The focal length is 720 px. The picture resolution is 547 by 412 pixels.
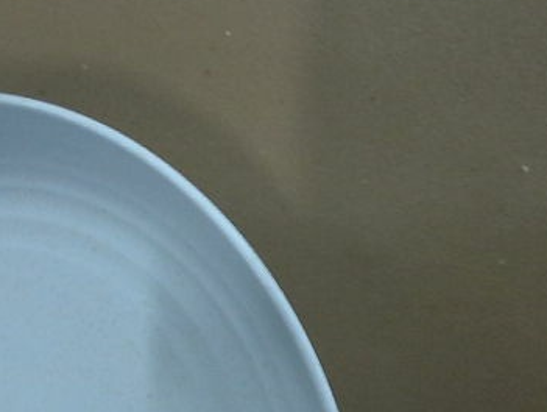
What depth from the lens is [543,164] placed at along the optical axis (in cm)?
18.5

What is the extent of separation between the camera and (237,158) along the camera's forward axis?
0.673 ft

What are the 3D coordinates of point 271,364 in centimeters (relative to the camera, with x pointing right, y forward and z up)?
(0.0, 18.4, -4.0)

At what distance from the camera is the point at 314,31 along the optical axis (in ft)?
0.66

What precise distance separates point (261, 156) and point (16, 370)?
0.311 feet

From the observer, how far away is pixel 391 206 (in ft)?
0.63

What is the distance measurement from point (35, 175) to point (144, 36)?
5.2 centimetres

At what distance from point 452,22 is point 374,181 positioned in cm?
4.8

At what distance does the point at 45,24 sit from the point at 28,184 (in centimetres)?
5.3

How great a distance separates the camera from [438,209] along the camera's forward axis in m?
0.19

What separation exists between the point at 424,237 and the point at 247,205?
0.05 meters

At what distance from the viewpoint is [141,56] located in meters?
0.21

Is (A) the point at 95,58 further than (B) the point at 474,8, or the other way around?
(A) the point at 95,58

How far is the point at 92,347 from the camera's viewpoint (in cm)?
20.7

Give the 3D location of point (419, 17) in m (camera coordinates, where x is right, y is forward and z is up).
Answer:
(0.040, 0.195, 0.052)

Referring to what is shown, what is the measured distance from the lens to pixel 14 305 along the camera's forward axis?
214 mm

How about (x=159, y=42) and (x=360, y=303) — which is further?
(x=159, y=42)

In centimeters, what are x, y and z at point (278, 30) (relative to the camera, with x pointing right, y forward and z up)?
(0.1, 20.5, 5.0)

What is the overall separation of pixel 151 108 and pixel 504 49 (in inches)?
3.97

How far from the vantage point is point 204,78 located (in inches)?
8.25
